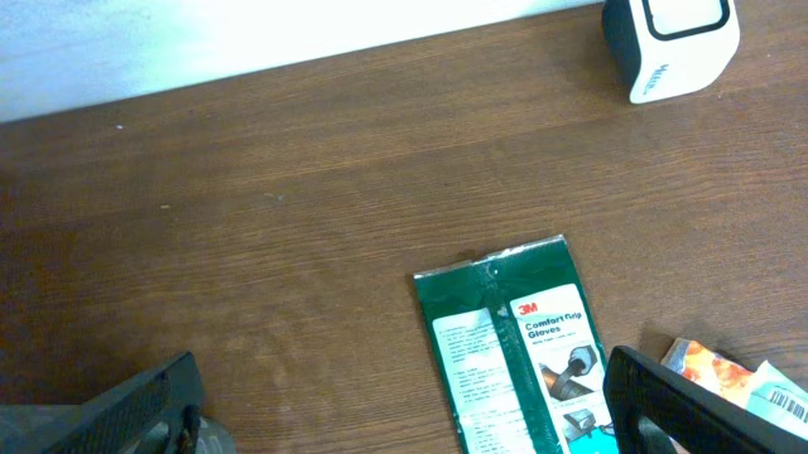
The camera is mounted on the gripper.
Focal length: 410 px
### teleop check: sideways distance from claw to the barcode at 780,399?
Right by 28.1 cm.

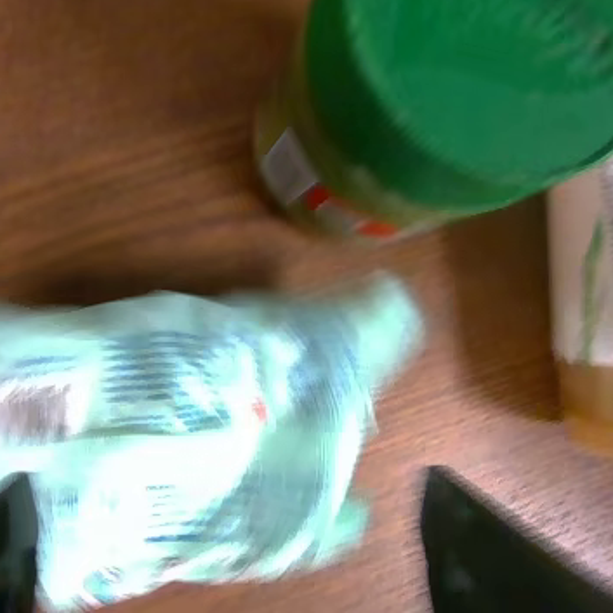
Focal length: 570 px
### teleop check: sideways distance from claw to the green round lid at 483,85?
Right by 4.7 cm.

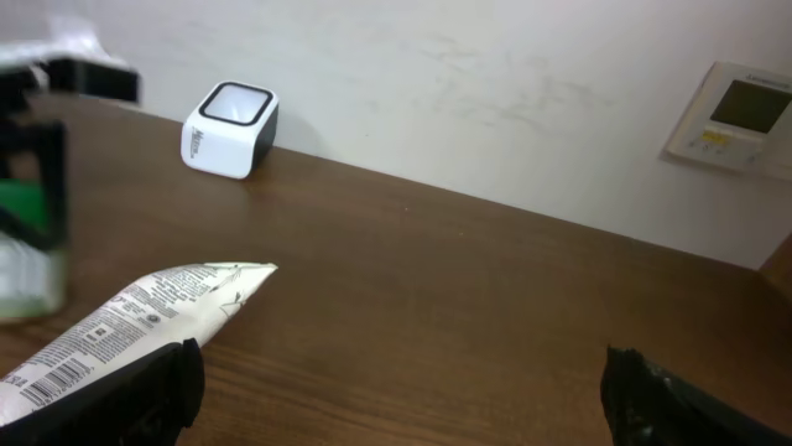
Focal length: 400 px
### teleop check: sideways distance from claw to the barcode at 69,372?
Left by 16.5 cm.

